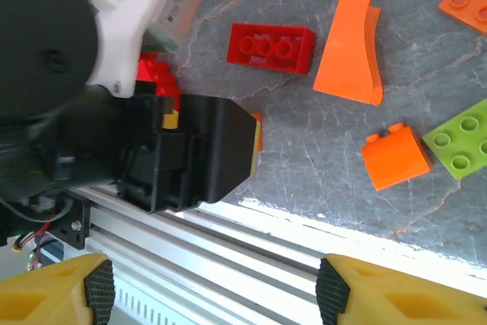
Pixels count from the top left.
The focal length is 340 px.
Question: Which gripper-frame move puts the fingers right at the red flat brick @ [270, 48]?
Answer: right 4.4 centimeters / up 2.2 centimeters / forward 19.8 centimeters

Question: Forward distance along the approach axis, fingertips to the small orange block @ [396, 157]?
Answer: roughly 10.9 centimeters

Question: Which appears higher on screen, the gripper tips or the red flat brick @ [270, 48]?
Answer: the red flat brick @ [270, 48]

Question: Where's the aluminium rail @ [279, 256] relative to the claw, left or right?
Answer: right

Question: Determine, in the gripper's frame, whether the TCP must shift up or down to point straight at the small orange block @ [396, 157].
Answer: down

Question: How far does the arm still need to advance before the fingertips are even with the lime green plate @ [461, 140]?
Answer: roughly 10.8 centimeters

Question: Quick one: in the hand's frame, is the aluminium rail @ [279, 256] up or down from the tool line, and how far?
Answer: down 13.9 centimeters

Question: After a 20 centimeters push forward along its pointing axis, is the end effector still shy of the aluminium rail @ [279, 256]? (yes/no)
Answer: no

